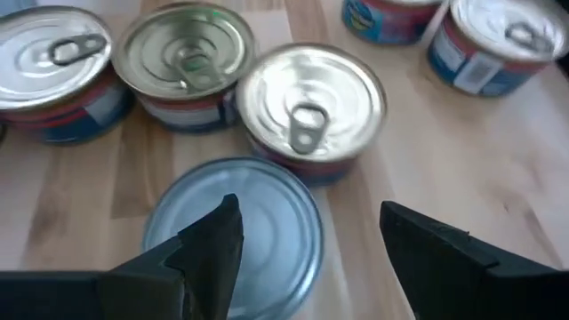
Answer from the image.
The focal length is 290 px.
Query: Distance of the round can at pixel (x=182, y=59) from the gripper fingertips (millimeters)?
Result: 132
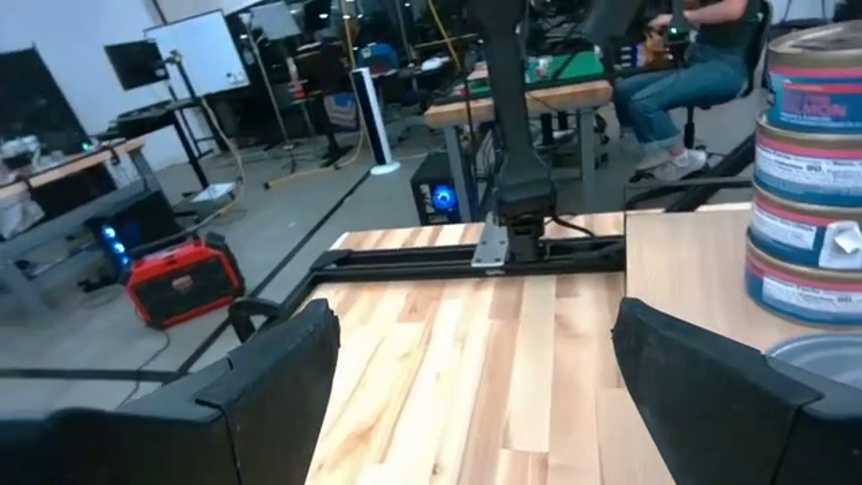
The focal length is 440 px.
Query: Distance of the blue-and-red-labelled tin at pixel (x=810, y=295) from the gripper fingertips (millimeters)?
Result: 273
